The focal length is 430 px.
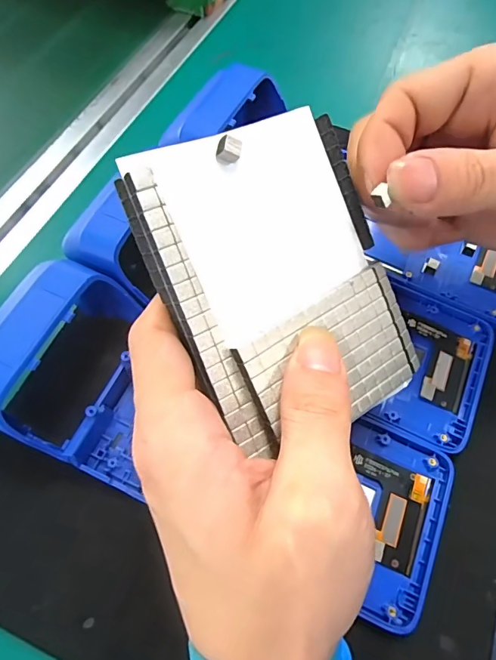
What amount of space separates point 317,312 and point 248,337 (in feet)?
0.098

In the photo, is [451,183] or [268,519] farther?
[451,183]

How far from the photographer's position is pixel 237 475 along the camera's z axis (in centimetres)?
12.8

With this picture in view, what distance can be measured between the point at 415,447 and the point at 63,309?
6.99 inches

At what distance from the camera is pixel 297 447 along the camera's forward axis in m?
0.127

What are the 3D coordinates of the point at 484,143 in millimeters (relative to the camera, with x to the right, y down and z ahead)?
(92, -73, 170)

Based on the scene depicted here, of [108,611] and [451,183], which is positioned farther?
[108,611]

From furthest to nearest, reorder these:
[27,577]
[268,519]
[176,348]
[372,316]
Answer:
[27,577] > [372,316] > [176,348] > [268,519]

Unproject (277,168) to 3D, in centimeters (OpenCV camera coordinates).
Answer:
(1.1, -6.1, 16.5)

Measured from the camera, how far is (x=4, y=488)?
205 millimetres

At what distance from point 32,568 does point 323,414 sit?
0.157m

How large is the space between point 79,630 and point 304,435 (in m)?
0.140

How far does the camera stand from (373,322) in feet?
0.564

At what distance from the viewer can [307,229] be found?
17.2cm

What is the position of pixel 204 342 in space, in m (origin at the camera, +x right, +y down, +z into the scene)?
(-0.015, 0.004, 0.146)

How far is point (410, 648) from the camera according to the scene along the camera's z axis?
183mm

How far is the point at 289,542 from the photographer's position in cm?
11.6

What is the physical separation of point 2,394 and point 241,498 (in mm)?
114

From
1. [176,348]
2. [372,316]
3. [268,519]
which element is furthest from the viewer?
[372,316]

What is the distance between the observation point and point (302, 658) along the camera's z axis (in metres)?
0.122

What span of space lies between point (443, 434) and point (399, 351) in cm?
6.7

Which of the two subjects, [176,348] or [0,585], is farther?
[0,585]

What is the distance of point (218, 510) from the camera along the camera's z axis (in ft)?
0.394
